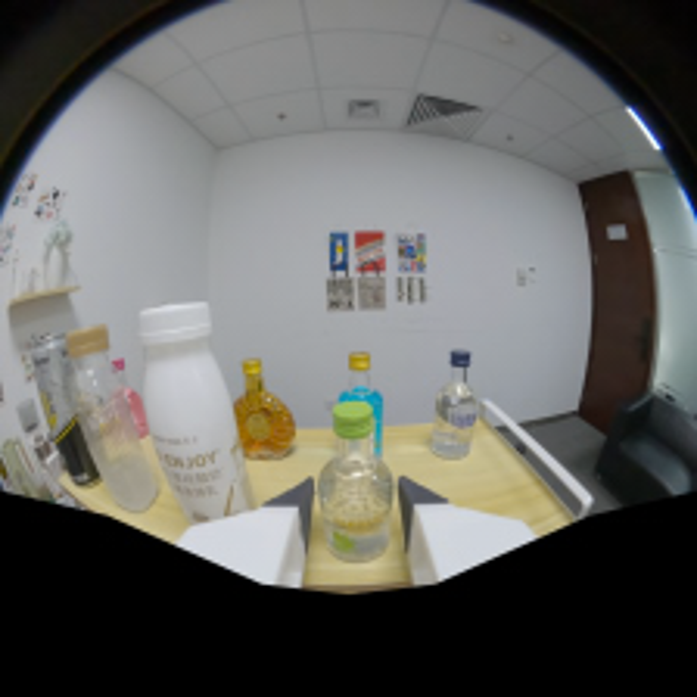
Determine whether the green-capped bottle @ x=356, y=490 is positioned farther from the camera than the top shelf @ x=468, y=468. no
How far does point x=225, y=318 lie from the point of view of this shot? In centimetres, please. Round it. 190 cm
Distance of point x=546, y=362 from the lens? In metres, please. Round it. 1.98 m
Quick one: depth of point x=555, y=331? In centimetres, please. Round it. 193 cm
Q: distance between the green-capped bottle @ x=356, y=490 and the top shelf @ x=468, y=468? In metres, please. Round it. 0.14 m
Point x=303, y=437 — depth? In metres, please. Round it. 0.28 m
